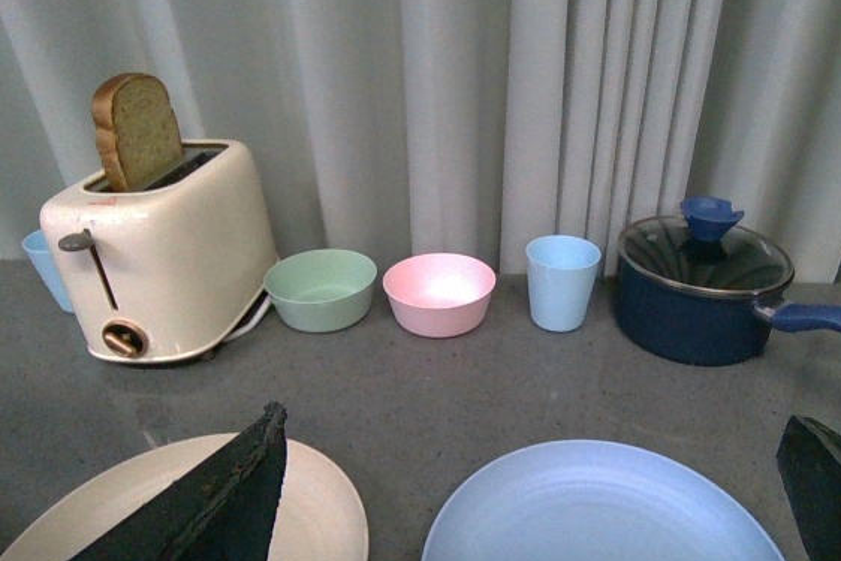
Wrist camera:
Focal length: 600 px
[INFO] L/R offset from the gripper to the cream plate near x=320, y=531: 11.3 centimetres to the left
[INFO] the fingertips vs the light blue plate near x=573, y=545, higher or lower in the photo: Higher
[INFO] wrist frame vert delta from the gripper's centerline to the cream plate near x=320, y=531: 25.9 centimetres down
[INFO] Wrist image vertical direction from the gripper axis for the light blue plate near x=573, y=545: Down
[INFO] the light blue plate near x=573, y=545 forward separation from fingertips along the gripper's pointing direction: 18.5 centimetres
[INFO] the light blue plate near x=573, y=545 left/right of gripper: Right
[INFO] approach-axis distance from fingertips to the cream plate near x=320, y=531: 18.6 centimetres
